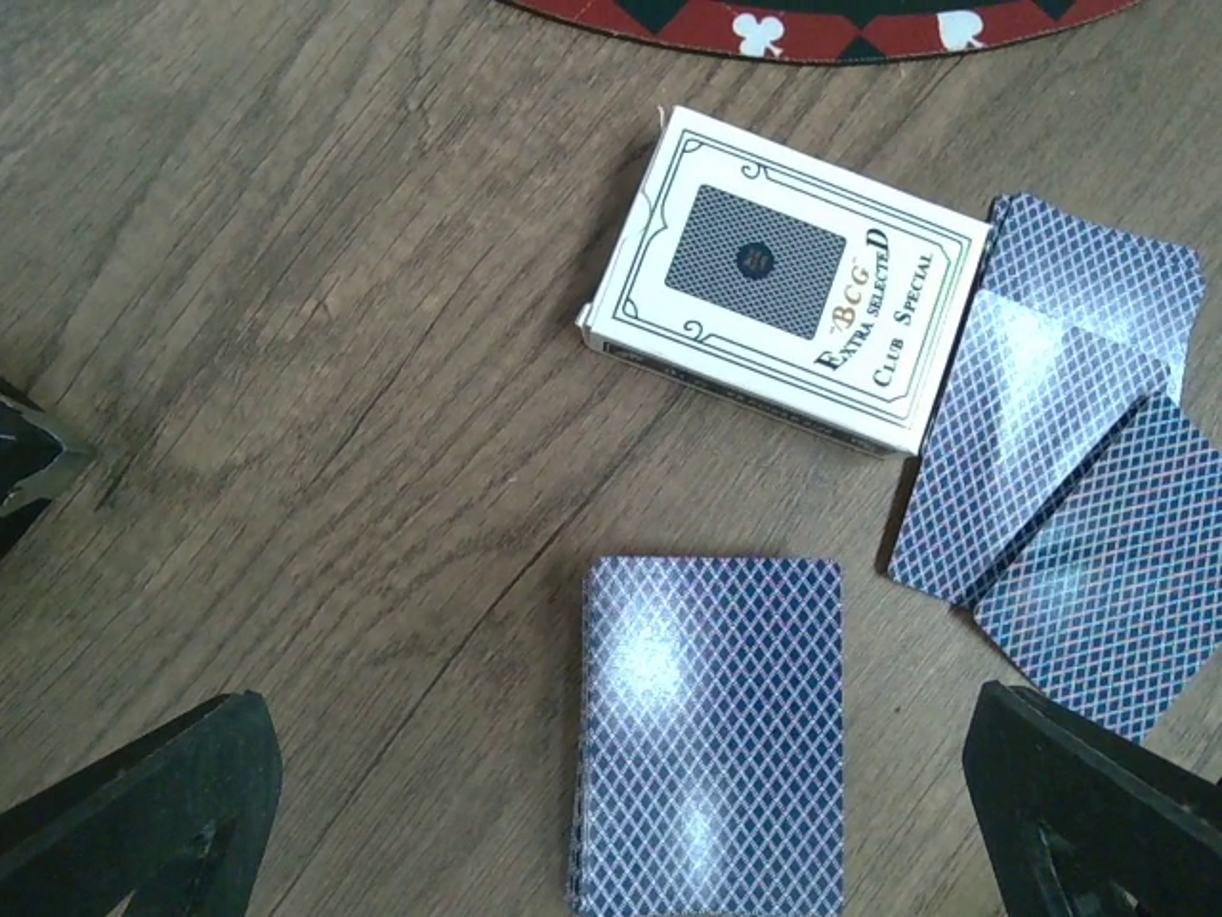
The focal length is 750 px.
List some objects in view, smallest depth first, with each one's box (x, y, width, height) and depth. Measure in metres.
black object: [0, 380, 90, 176], 0.176 m
blue playing card: [569, 558, 275, 359], 0.179 m
white playing card box: [579, 107, 408, 348], 0.188 m
blue playing card: [976, 395, 246, 346], 0.204 m
blue playing card: [890, 290, 277, 318], 0.206 m
blue playing card: [981, 195, 224, 206], 0.213 m

